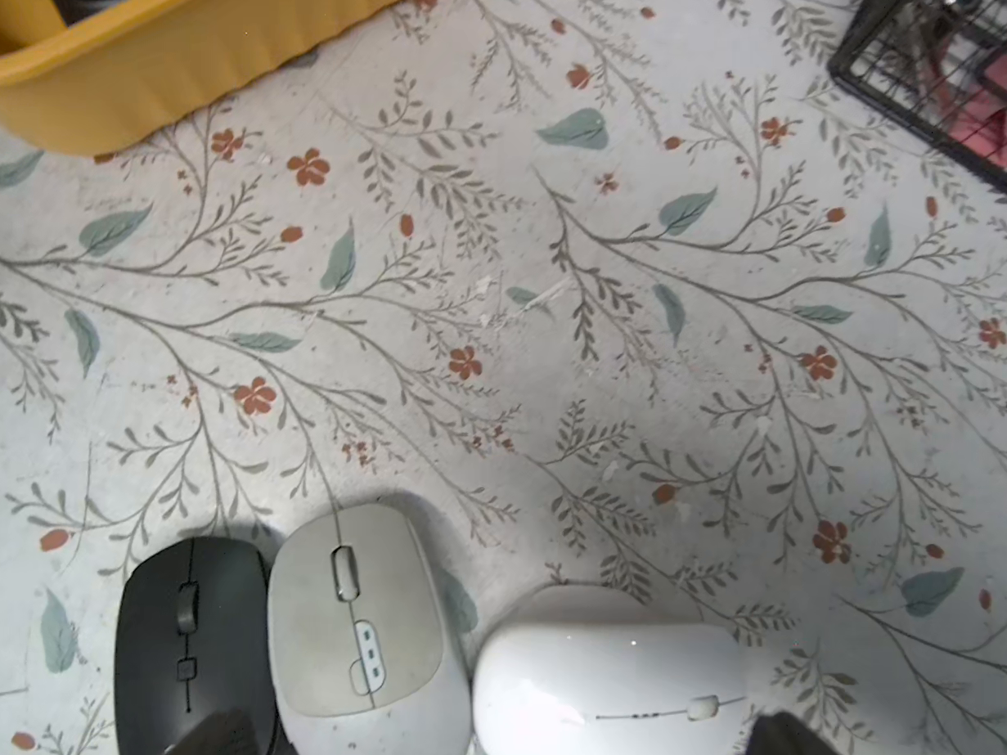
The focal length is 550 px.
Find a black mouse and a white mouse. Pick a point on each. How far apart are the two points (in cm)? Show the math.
Black mouse: at (195, 595), depth ≈ 20.5 cm
White mouse: at (364, 656), depth ≈ 19.3 cm
Offset across the image ≈ 6.8 cm
Depth offset = 20.5 - 19.3 = 1.2 cm
Distance = sqrt(offset across the image^2 + depth offset^2) = sqrt(6.8^2 + 1.2^2) = 6.9 cm
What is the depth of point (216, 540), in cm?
21.4
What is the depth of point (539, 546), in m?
0.238
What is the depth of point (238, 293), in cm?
23.6
